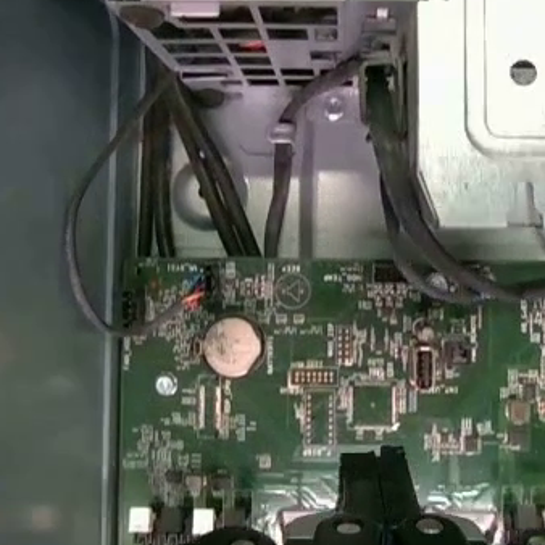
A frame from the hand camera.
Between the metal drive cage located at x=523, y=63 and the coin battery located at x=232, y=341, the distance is 13.1 centimetres.
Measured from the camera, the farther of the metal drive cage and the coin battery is the coin battery.
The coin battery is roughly 2.0 centimetres across.
